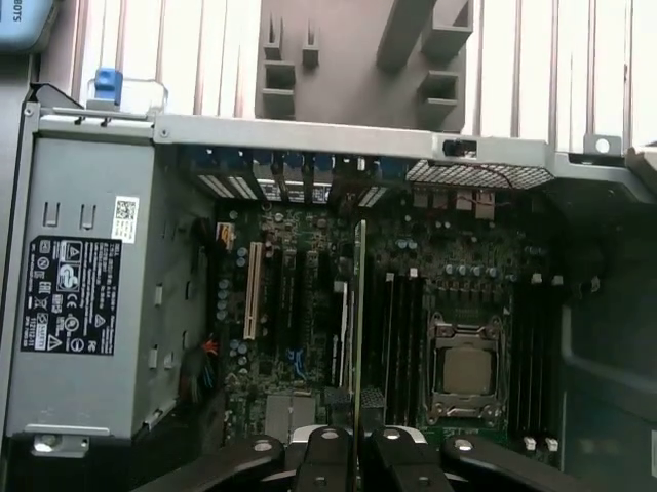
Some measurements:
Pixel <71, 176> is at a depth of 22.5 cm.
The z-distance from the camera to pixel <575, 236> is 36.5 cm.
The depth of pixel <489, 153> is 23.2 cm.
